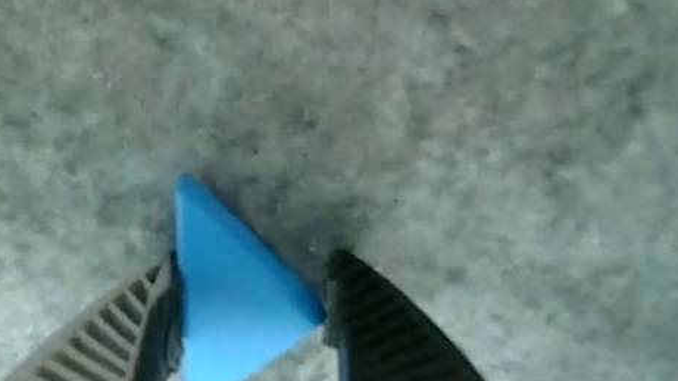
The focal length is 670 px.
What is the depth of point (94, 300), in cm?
10.8
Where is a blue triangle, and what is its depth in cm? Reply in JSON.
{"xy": [233, 303], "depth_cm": 11.1}
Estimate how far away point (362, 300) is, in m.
0.107
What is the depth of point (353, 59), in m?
0.098
